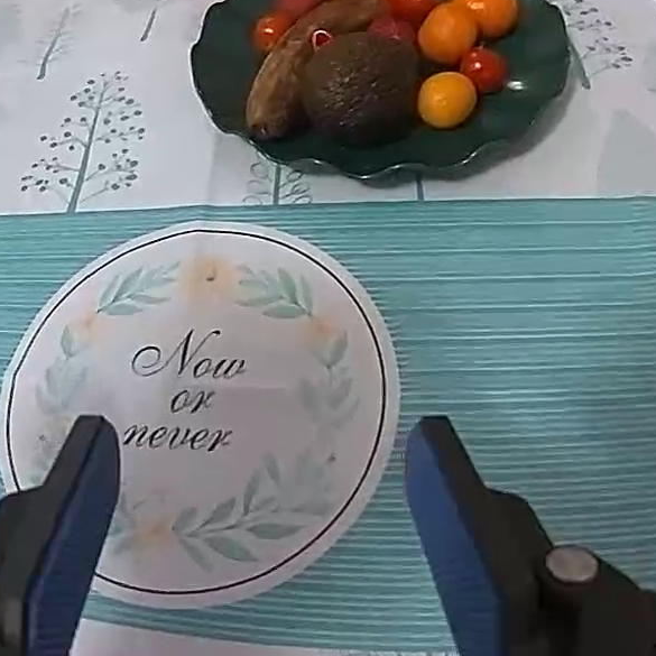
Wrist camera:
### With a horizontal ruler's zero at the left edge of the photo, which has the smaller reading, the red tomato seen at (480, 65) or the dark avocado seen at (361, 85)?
the dark avocado

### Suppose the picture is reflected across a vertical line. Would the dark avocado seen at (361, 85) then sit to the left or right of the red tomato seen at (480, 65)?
right

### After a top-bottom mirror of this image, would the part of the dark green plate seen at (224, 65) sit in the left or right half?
left

